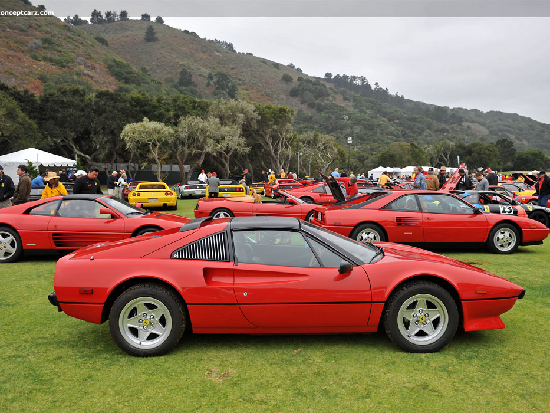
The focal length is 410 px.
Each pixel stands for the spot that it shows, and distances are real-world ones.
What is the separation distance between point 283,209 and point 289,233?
6372 millimetres

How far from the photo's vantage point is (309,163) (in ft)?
220

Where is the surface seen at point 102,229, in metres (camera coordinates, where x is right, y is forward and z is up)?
(-3.08, 7.32, -0.41)

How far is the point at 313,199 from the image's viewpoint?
14808mm

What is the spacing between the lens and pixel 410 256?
13.3 ft

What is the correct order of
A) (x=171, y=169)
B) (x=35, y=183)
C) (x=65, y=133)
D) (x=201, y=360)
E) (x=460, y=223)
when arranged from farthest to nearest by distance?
(x=171, y=169) > (x=65, y=133) > (x=35, y=183) > (x=460, y=223) > (x=201, y=360)

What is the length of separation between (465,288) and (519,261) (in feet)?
15.3

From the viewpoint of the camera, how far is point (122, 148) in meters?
49.9

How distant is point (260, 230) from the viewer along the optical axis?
12.7ft

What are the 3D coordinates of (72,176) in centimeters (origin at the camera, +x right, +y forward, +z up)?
(-1224, 2479, 183)

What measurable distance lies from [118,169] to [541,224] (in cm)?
5005

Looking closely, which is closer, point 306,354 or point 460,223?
point 306,354

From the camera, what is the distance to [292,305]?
3.58 m

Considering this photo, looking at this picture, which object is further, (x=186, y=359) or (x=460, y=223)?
(x=460, y=223)

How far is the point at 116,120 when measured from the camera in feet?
157

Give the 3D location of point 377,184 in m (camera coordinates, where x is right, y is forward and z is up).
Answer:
(5.39, 21.54, 1.16)

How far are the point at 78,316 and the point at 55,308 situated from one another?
150 cm

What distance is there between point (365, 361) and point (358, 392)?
0.51 m

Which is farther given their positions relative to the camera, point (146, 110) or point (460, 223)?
point (146, 110)

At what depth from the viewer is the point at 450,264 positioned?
12.9ft

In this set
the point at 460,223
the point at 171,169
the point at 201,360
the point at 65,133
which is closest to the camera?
the point at 201,360

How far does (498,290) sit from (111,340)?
3.71 meters

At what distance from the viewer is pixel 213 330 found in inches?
144
